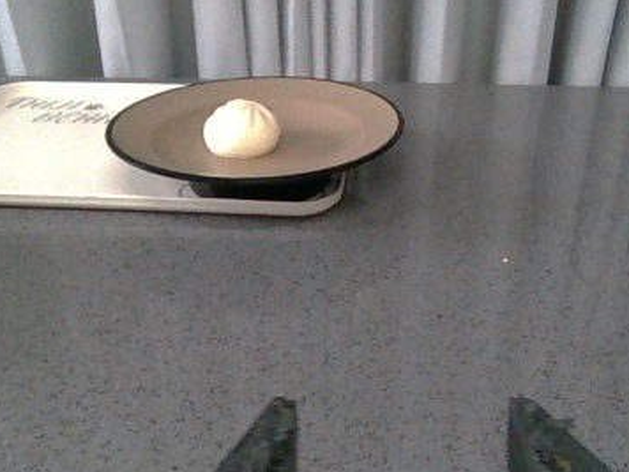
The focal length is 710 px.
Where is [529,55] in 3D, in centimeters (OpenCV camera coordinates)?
(23.9, -20.1, 78.3)

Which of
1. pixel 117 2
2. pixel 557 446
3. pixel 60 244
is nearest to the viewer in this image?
pixel 557 446

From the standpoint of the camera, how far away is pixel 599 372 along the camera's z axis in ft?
1.168

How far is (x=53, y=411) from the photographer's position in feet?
1.114

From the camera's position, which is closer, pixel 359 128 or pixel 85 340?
pixel 85 340

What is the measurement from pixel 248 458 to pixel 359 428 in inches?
9.94

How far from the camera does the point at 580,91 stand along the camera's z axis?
77.2 cm

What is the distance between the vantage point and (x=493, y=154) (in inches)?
24.28

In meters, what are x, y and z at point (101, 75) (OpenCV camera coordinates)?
(-0.262, -0.198, 0.878)

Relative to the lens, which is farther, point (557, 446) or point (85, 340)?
point (85, 340)

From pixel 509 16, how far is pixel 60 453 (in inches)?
26.09

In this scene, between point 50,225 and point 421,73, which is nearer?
point 50,225

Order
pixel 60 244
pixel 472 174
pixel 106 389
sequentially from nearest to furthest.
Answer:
1. pixel 106 389
2. pixel 60 244
3. pixel 472 174

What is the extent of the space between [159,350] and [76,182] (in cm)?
23.3

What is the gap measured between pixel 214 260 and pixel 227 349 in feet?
0.312

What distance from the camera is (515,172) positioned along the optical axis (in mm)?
581

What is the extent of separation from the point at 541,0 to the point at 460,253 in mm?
413

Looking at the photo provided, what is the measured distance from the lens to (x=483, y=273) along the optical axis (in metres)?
0.443

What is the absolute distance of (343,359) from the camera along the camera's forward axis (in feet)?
1.214

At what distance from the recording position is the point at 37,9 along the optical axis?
0.808 metres

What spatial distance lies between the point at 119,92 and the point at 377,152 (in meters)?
0.385

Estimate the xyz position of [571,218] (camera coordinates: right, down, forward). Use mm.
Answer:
(187, -13, 508)

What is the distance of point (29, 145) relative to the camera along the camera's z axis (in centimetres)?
63.6
